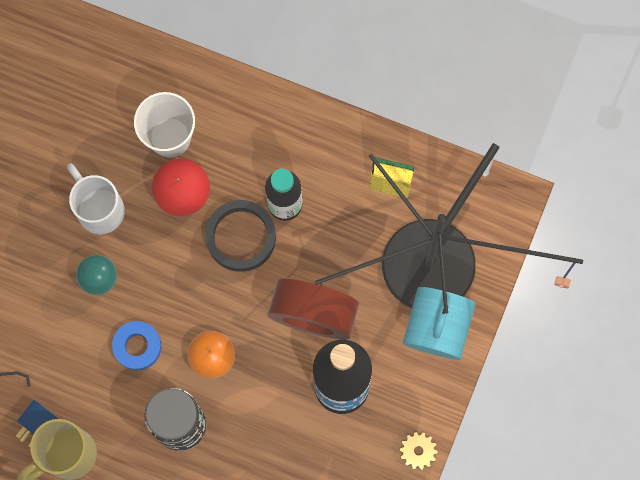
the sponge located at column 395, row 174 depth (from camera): 2.3m
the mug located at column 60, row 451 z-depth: 2.3m
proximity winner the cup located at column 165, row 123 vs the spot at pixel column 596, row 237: the cup located at column 165, row 123
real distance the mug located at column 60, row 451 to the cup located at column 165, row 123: 0.5m
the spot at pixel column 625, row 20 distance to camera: 3.4m
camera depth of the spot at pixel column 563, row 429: 3.2m
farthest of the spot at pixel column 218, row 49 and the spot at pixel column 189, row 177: the spot at pixel column 218, row 49
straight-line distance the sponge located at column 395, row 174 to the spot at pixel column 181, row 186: 0.3m
